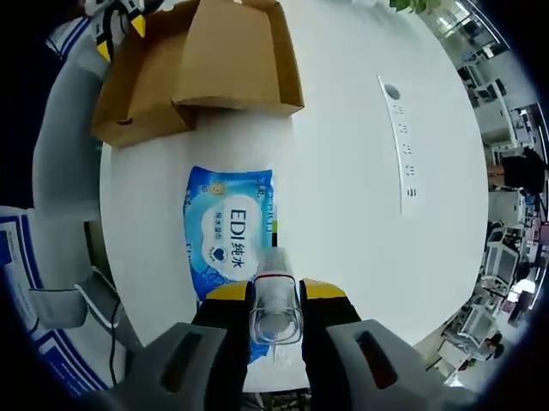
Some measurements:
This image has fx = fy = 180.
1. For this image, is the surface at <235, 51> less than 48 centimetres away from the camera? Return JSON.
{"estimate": true}
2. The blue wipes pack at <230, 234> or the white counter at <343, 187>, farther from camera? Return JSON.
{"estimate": "white counter"}
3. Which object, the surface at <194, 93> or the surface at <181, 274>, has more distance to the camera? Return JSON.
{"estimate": "surface at <181, 274>"}
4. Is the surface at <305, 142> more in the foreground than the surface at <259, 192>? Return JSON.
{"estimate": false}
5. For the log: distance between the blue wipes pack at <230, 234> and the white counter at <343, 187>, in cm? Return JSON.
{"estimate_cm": 17.6}
